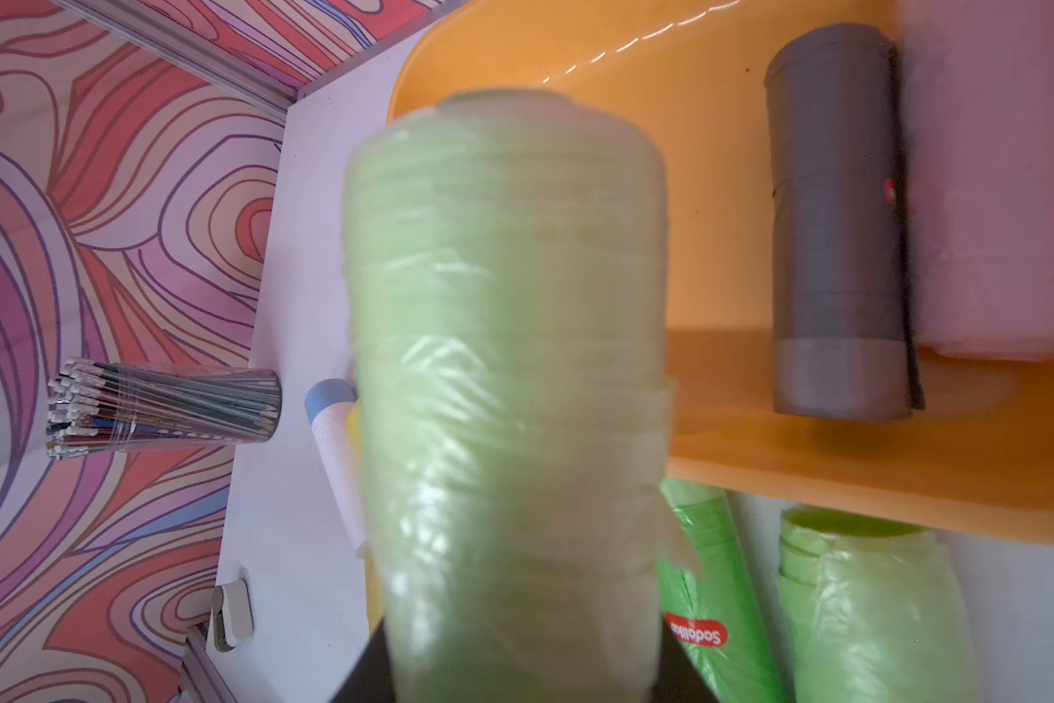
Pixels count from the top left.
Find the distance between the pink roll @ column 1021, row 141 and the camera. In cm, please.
About 13.8cm
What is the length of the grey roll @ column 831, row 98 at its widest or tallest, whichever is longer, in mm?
About 145mm
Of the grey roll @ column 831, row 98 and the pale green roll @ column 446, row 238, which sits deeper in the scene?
The grey roll
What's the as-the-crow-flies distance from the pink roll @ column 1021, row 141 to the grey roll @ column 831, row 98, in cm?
About 5.7cm
